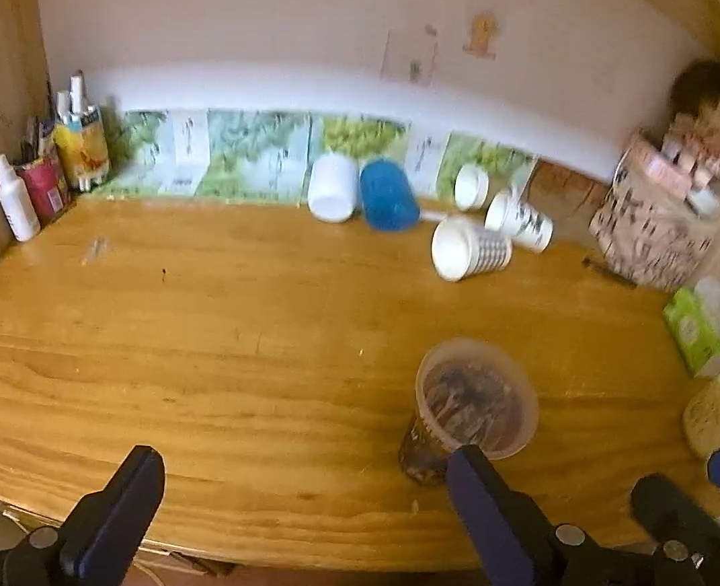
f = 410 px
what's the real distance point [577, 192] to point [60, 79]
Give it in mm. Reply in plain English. The straight-line distance between point [577, 192] and point [60, 79] is 882 mm.
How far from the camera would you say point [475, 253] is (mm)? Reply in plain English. From the lens, point [475, 253] is about 473 mm away.
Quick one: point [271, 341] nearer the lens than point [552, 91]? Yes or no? yes
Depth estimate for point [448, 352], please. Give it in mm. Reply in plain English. Point [448, 352] has a depth from the camera of 286 mm.
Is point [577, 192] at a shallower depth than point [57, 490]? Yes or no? no
